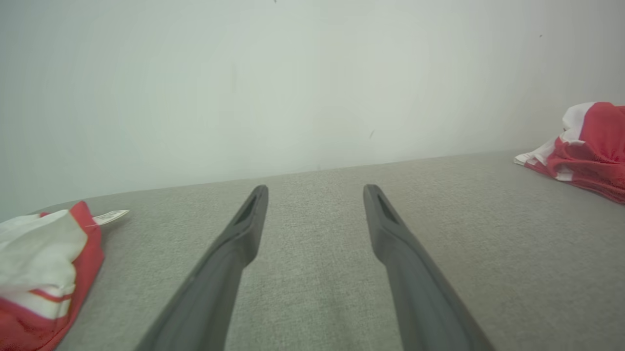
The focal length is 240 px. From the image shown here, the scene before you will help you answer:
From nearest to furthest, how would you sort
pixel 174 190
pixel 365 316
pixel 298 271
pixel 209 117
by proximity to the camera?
pixel 365 316, pixel 298 271, pixel 174 190, pixel 209 117

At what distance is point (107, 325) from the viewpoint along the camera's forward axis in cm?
15.4

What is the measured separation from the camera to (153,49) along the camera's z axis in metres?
0.39

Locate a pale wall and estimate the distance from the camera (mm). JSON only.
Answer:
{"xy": [293, 73], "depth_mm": 441}

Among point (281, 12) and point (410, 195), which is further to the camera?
point (281, 12)

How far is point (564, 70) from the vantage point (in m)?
0.55

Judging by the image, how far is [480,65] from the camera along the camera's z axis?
502mm

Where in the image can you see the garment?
(591, 146)

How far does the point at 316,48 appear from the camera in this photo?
42.9 cm

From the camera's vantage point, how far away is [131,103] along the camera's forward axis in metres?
0.41

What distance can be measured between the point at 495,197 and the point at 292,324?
0.27 meters

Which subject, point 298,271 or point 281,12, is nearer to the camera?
point 298,271

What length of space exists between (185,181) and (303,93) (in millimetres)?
304

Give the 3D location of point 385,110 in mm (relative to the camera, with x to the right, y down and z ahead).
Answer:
(158, -161, 508)

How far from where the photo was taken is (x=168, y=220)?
25.7 centimetres

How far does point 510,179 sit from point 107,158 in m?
0.68

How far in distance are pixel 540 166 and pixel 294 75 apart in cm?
42.5

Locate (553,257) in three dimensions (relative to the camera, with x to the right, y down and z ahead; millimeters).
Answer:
(209, 62, 193)

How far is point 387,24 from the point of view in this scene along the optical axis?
1.424ft
